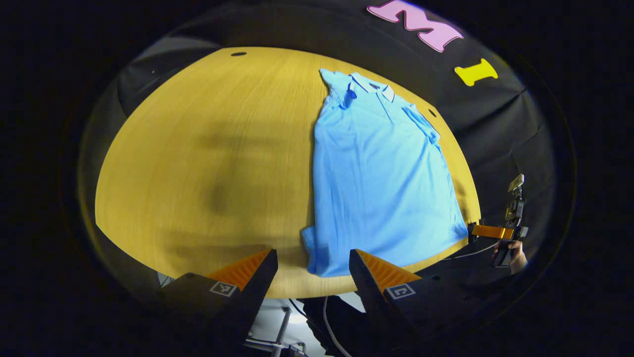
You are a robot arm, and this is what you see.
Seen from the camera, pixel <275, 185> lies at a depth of 18 cm.
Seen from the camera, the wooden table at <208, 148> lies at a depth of 17 cm.
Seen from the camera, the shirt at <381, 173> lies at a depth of 24 cm.
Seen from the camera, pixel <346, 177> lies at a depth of 22 cm.
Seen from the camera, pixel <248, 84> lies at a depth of 24 cm.
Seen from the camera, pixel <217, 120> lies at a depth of 19 cm.
